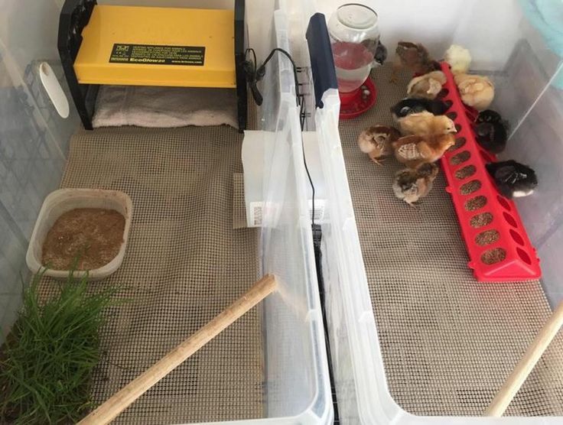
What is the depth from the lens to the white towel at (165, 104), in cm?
136.1
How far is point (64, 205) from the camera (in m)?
1.16
